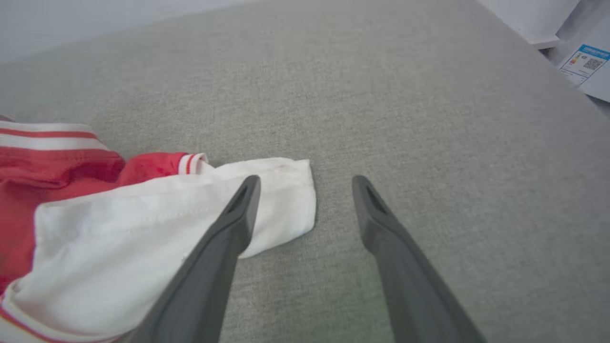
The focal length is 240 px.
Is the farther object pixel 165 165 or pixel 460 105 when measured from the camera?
pixel 460 105

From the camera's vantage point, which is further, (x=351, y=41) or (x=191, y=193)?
(x=351, y=41)

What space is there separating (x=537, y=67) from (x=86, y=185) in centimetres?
35.1

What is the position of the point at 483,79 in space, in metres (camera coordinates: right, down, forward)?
(0.150, -0.075, 0.190)

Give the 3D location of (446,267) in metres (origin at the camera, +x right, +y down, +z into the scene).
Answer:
(0.077, 0.054, 0.125)

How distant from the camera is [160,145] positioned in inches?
6.83

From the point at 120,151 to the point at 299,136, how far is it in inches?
5.37

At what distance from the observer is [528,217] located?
0.133 m

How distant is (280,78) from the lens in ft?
0.662

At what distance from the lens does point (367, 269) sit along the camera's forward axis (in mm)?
127

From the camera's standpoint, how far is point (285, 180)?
0.139 metres

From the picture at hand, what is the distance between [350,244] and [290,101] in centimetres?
11.8

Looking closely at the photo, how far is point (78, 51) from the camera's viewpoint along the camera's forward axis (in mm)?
279

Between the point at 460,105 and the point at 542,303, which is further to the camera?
the point at 460,105

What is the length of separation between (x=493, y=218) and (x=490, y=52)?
0.553 feet

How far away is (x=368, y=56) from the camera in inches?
8.34

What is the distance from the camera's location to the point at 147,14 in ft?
1.275
